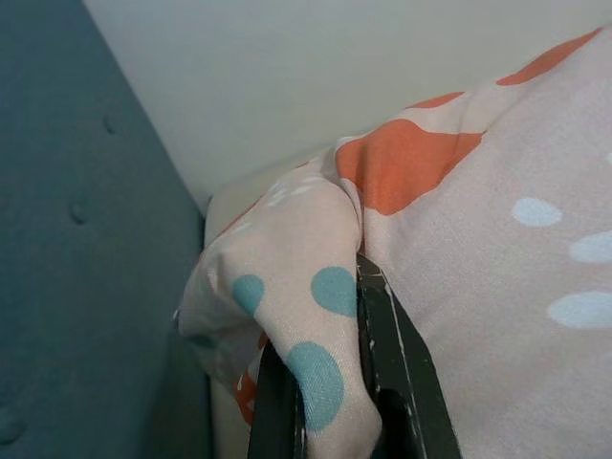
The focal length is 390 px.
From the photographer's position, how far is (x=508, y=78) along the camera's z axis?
13.8 cm

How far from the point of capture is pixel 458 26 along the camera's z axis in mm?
851

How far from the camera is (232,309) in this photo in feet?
0.313

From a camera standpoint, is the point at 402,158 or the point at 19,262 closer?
the point at 402,158

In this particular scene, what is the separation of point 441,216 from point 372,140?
32mm

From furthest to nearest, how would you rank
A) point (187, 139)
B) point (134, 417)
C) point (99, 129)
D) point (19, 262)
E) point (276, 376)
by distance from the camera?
1. point (187, 139)
2. point (99, 129)
3. point (134, 417)
4. point (19, 262)
5. point (276, 376)

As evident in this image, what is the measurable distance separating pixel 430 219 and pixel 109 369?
387mm

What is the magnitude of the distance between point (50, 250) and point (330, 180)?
340mm

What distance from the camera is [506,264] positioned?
97 mm

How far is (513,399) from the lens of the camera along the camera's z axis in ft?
0.246

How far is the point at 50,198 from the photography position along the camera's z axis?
37.7cm

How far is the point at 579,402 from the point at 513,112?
88 mm

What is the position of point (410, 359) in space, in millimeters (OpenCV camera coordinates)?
(18, 23, 70)

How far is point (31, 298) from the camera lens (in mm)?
316

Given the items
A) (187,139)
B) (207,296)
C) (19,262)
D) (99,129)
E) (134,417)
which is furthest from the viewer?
(187,139)

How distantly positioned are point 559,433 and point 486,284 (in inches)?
1.34

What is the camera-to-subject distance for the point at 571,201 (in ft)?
0.332

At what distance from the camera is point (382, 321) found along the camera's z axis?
76 mm

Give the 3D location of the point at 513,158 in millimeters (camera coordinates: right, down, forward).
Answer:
(60, -21, 115)

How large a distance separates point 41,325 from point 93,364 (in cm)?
7.0

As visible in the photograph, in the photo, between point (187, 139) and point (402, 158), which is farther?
point (187, 139)

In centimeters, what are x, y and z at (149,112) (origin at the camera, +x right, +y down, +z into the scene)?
(-32.6, -24.1, 79.6)

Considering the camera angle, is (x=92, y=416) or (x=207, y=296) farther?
(x=92, y=416)
